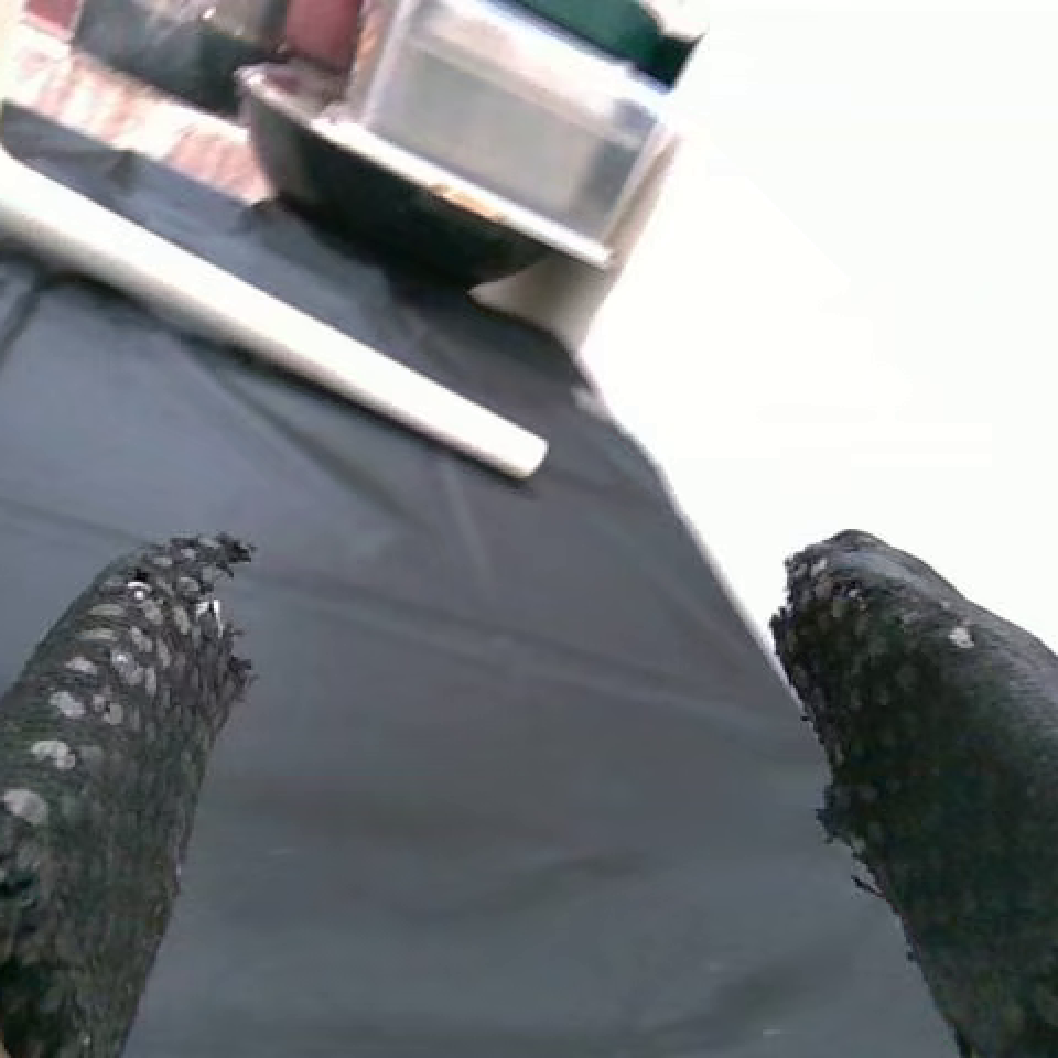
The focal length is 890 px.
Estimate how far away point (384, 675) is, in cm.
33.6
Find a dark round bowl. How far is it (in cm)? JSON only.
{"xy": [415, 221], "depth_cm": 80.6}
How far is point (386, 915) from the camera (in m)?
0.25
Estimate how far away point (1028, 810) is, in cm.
6.4
